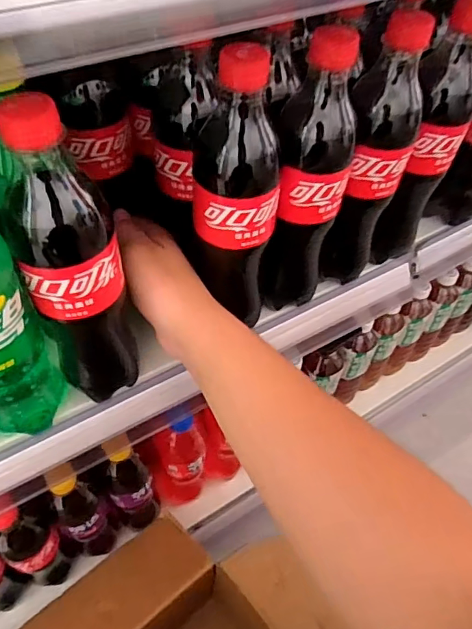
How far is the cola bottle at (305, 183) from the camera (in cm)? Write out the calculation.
Endpoints: (328, 23), (296, 305)
Real size ≈ 22.3 cm
Size in pixels = sqrt((328 - 296)^2 + (305 - 23)^2) = 284 px
Focal length ≈ 490 px
Distance from the camera = focal length * real size / size in pixels = 490 * 22.3 / 284 = 38.5 cm
